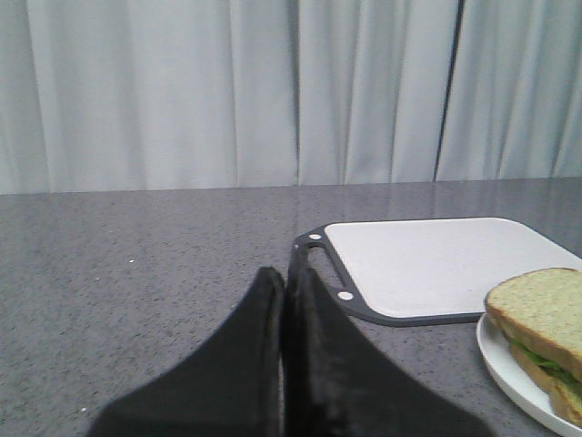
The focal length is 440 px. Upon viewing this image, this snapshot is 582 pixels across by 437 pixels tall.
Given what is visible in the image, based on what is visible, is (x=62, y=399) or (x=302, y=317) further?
(x=62, y=399)

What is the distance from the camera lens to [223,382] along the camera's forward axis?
6.6 centimetres

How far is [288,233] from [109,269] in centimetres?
23.6

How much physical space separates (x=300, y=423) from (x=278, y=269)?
45.5 cm

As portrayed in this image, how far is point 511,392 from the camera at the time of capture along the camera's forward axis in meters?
0.331

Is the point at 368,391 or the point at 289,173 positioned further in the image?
the point at 289,173

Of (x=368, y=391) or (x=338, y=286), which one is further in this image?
(x=338, y=286)

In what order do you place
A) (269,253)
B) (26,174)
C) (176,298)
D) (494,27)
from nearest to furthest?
(176,298) → (269,253) → (26,174) → (494,27)

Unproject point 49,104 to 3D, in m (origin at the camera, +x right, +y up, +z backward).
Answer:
(-0.383, 0.148, -0.711)

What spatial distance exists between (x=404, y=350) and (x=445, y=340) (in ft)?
0.143

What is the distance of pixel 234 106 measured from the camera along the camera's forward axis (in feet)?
2.514

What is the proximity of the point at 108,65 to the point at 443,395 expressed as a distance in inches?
25.77

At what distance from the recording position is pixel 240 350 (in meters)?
0.077

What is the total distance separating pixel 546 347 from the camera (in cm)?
33.0

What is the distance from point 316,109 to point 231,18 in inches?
8.05

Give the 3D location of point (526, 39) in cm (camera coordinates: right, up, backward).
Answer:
(42.7, 28.9, -82.0)

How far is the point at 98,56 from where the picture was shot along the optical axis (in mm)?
703

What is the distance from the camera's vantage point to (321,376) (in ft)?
0.234

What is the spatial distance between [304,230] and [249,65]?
30.3cm

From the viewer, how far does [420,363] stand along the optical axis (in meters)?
0.378

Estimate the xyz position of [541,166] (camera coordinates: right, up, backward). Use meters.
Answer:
(0.513, 0.066, -0.923)

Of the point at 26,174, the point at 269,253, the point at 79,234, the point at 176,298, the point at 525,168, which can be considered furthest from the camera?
the point at 525,168

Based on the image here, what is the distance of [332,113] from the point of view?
80.1 cm
